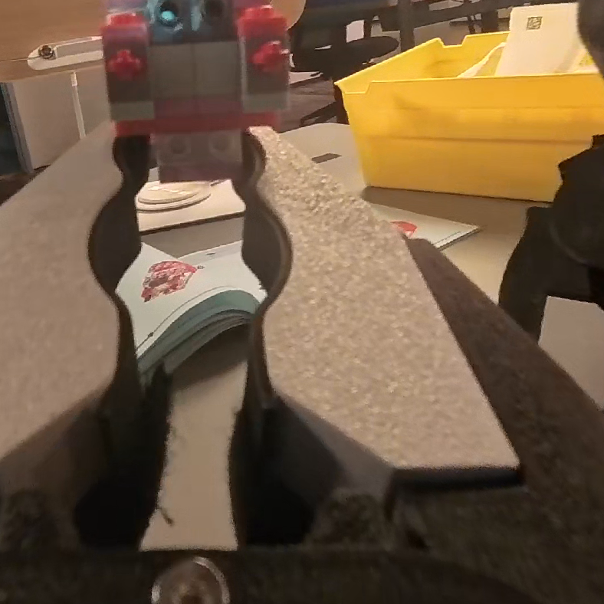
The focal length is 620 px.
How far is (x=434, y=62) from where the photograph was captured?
0.665m

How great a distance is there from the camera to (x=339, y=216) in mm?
101

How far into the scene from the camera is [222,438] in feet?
0.925

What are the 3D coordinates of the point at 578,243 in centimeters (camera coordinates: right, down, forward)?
(8.3, -2.2, 21.1)

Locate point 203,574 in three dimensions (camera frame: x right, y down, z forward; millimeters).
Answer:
(-9, 22, 57)

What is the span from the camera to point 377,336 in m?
0.084

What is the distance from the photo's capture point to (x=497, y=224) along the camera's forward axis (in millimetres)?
473

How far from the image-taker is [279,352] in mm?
80

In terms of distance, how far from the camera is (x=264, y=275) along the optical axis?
0.350 ft

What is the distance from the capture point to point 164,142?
114 mm

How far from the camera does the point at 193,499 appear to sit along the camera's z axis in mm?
252
